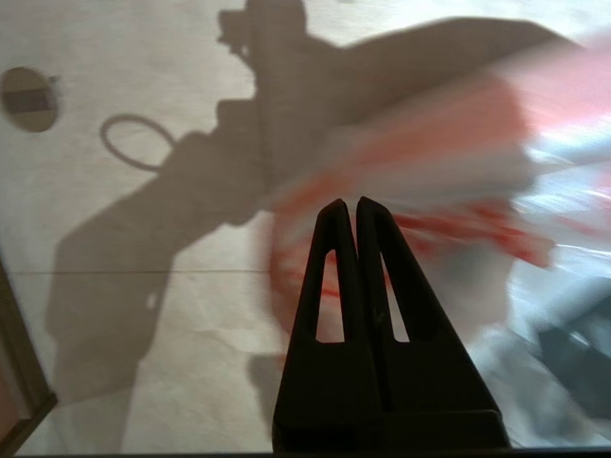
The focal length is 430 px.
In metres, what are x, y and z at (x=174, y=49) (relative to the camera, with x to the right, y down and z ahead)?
(-0.116, -0.160, 0.383)

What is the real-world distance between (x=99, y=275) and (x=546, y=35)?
19.42 inches

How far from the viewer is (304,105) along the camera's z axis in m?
0.39

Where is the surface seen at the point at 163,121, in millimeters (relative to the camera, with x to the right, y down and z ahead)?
(-132, -99, 399)

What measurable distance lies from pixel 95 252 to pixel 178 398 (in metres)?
0.21

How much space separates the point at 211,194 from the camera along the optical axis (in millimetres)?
424

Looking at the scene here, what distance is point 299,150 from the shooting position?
40.6 centimetres

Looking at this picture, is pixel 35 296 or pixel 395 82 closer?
pixel 395 82

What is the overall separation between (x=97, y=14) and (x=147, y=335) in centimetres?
33.3

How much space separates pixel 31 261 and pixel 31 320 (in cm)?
8.1

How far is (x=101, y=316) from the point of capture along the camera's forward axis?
48.3 cm

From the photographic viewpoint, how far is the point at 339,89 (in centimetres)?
38.8

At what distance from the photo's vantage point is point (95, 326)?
1.599 ft

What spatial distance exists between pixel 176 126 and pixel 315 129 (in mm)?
129

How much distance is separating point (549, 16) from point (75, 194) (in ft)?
1.53

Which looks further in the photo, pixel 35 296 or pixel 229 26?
pixel 35 296

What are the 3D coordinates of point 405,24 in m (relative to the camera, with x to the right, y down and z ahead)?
(0.087, -0.178, 0.371)

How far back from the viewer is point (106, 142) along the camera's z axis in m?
0.41

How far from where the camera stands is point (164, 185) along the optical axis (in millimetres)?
421

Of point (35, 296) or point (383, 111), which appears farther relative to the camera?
point (35, 296)

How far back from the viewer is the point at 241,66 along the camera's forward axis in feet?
1.26
